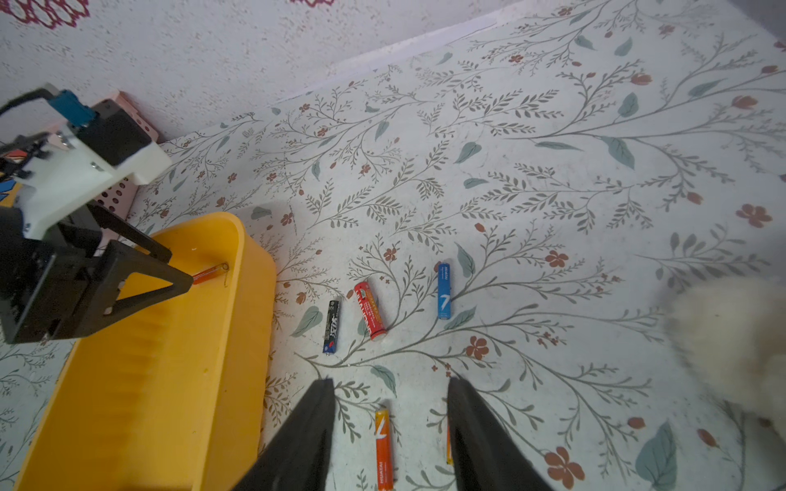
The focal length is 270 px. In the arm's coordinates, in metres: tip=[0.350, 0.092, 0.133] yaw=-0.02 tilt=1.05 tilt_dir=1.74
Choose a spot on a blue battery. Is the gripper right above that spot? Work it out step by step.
Blue battery: pixel (443, 273)
Going straight down, the gripper lands at: (444, 410)
Error right in the image ≈ 0.010 m
Error up in the image ≈ 0.092 m
Image right, in the arm's axes = (cos(yaw), sin(yaw)) = (cos(-0.02), sin(-0.02)) = (1.000, -0.020)
Image up, in the arm's axes = (-sin(yaw), cos(yaw)) = (0.020, 1.000)
Move = error right * image right + error up * image up = 0.010 * (1.000, -0.020) + 0.092 * (0.020, 1.000) = (0.012, 0.092) m
New position = tip + move = (0.350, 0.092) + (0.012, 0.092) = (0.362, 0.184) m
Distance to move = sqrt(0.012^2 + 0.092^2) = 0.093 m
Lined up (within 0.02 m)? 0.093 >= 0.02, so no
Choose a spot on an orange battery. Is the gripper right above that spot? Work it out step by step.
Orange battery: pixel (383, 416)
Going straight down, the gripper lands at: (444, 410)
Error right in the image ≈ -0.043 m
Error up in the image ≈ -0.004 m
Image right, in the arm's axes = (cos(yaw), sin(yaw)) = (cos(-0.02), sin(-0.02)) = (1.000, -0.020)
Image up, in the arm's axes = (-sin(yaw), cos(yaw)) = (0.020, 1.000)
Move = error right * image right + error up * image up = -0.043 * (1.000, -0.020) + (-0.004) * (0.020, 1.000) = (-0.043, -0.003) m
New position = tip + move = (0.350, 0.092) + (-0.043, -0.003) = (0.307, 0.089) m
Distance to move = sqrt((-0.043)^2 + (-0.003)^2) = 0.043 m
Lined up (within 0.02 m)? 0.043 >= 0.02, so no
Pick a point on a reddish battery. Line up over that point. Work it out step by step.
Reddish battery: pixel (367, 302)
Going straight down, the gripper lands at: (444, 410)
Error right in the image ≈ -0.055 m
Error up in the image ≈ 0.074 m
Image right, in the arm's axes = (cos(yaw), sin(yaw)) = (cos(-0.02), sin(-0.02)) = (1.000, -0.020)
Image up, in the arm's axes = (-sin(yaw), cos(yaw)) = (0.020, 1.000)
Move = error right * image right + error up * image up = -0.055 * (1.000, -0.020) + 0.074 * (0.020, 1.000) = (-0.054, 0.075) m
New position = tip + move = (0.350, 0.092) + (-0.054, 0.075) = (0.296, 0.167) m
Distance to move = sqrt((-0.054)^2 + 0.075^2) = 0.092 m
Lined up before moving (within 0.02 m)? 0.092 >= 0.02, so no
